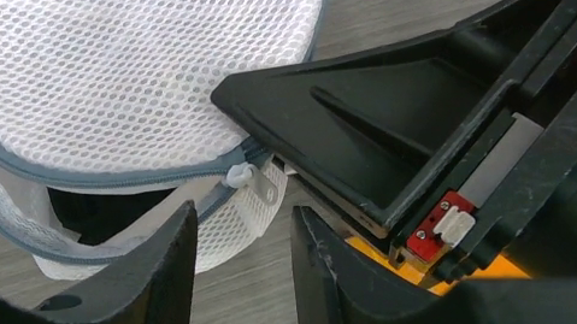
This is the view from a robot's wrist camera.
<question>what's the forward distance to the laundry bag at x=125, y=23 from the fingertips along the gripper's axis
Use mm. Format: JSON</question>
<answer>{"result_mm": 69}</answer>
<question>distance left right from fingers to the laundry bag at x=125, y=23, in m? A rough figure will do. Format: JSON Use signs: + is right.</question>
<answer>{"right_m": -0.05}</answer>
